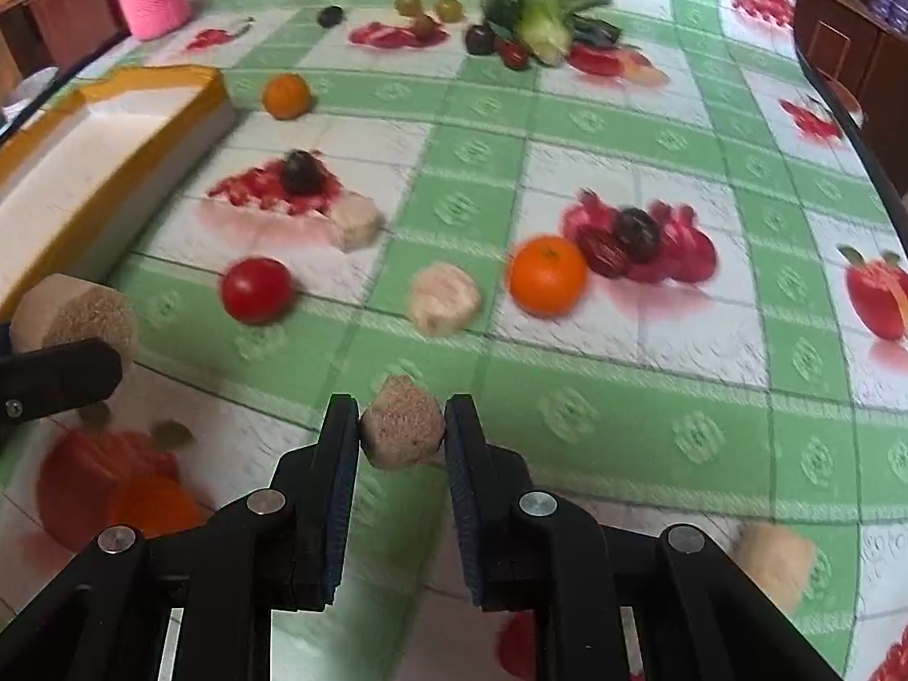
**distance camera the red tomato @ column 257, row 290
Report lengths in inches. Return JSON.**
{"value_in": 8.0}

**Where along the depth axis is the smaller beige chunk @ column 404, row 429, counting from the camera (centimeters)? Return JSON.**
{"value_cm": 11.4}

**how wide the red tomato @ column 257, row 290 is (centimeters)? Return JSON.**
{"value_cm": 3.3}

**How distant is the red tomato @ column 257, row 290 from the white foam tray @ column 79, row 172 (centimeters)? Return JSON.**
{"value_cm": 23.2}

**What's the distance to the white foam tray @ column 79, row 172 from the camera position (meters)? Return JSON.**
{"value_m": 0.315}

